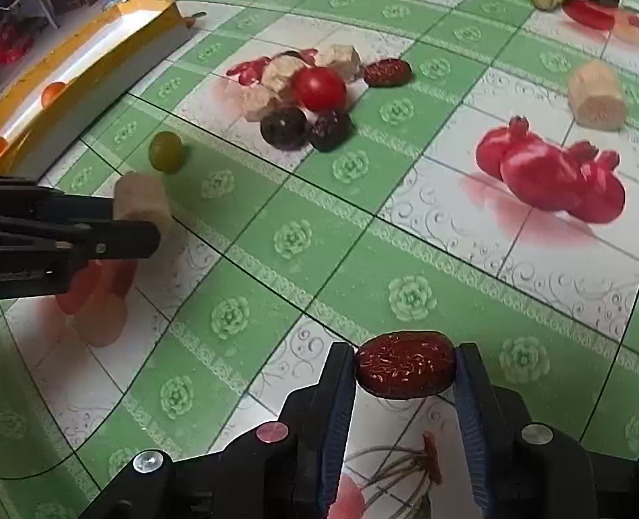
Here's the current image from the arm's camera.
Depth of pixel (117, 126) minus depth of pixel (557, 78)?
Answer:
approx. 8.5 cm
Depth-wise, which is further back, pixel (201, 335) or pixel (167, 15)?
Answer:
pixel (167, 15)
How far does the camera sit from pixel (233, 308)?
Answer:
approx. 20.3 cm
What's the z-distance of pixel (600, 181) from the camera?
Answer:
approx. 18.5 cm
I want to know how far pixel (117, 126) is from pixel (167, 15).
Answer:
approx. 11.1 cm
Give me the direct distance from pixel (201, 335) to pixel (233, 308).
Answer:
approx. 2.2 cm
